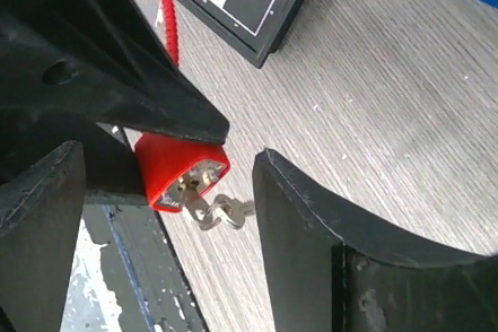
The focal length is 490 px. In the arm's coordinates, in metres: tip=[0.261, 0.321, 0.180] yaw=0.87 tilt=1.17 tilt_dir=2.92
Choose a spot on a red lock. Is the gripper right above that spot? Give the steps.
Red lock: at (184, 164)
Going straight down, the gripper lands at: (401, 145)
Gap right in the picture ≈ -0.017 m
Gap up in the picture ≈ -0.005 m
Picture right, in the arm's axes = (cos(yaw), sin(yaw)) = (cos(0.87), sin(0.87)) = (0.645, 0.764)
Picture up, in the arm's axes = (-sin(yaw), cos(yaw)) = (-0.764, 0.645)
Move = gap right × picture right + gap up × picture up = -0.017 × (0.645, 0.764) + (-0.005) × (-0.764, 0.645) = (-0.007, -0.016) m
Target = tip + move = (0.261, 0.321) + (-0.007, -0.016) = (0.254, 0.305) m
Distance to move = √((-0.007)² + (-0.016)²) = 0.017 m
Lined up (within 0.02 m)? 0.017 < 0.02, so yes
